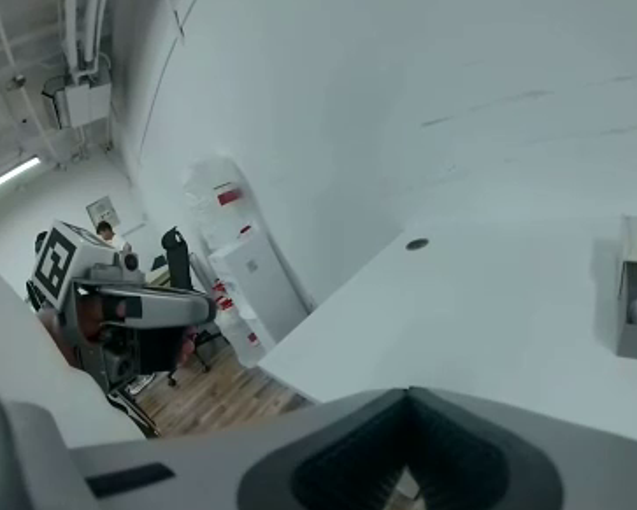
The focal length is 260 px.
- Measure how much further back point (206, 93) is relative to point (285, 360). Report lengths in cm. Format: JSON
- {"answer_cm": 81.3}
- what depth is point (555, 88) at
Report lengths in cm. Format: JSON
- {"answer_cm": 34.6}
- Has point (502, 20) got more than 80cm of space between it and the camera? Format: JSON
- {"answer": false}
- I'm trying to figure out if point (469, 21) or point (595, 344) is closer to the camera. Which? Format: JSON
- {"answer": "point (595, 344)"}
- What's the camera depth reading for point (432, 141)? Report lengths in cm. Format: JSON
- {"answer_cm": 62.0}
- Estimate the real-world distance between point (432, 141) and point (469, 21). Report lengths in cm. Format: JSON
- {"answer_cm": 30.6}
